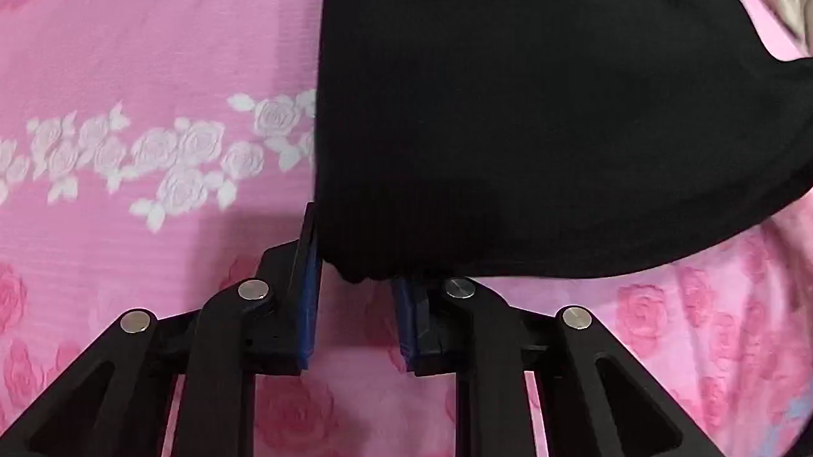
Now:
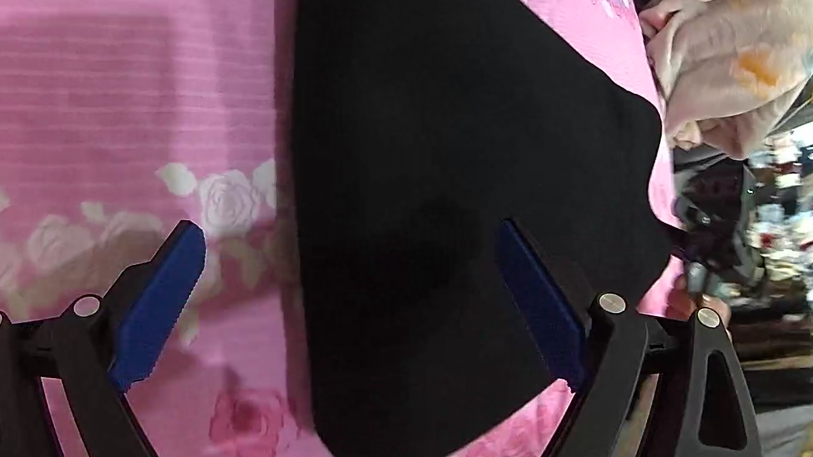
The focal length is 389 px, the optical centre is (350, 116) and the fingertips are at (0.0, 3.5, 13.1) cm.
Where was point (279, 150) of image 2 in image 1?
[318, 84]
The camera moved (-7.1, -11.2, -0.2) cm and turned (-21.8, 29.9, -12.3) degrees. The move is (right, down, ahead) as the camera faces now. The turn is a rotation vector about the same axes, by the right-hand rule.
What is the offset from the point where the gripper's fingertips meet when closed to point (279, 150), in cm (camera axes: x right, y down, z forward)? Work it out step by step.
Match in image 1: (318, 84)
Lens distortion: small
With the camera's turn undone = (318, 84) rotated by (21.8, -29.9, 12.3) degrees = (90, -144)
Parallax in y = -144 − 150 = -294 px
Pixels from centre = -144 − 116 = -260 px
Depth = (focal length × move down − pixels from centre × move ahead) / parallax = (389 × (-11.2) − (-260) × (-0.2)) / (-294) = (-4356.8 − 52) / (-294) = -4408.8 / (-294) = 15.0 cm
Right of the camera = (x − centre x) × depth / focal length = (279 − 350) × 15.0 / 389 = -2.7 cm
Down from the camera = (y − centre y) × depth / focal length = (150 − 116) × 15.0 / 389 = 1.3 cm
From the fingertips = (right, down, depth) − fingertips = (-2.7, 1.3, 15.0) − (0.0, 3.5, 13.1) = (-2.7, -2.2, 1.9) cm
Would closing now pinch that exact spot? no
